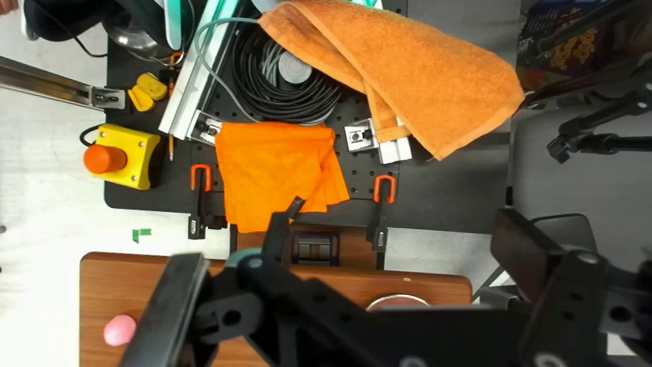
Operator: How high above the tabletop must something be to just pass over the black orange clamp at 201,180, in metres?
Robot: 0.040 m.
